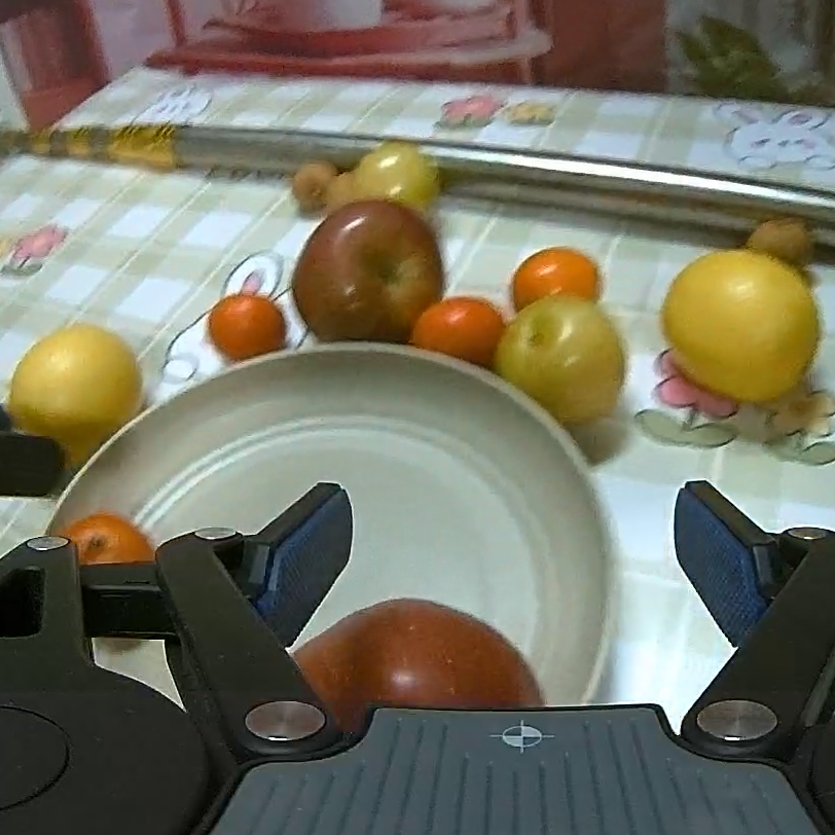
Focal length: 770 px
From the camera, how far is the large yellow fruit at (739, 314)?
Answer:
266 millimeters
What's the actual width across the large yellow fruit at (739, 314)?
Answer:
60 millimeters
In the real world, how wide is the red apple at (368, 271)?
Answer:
61 millimeters
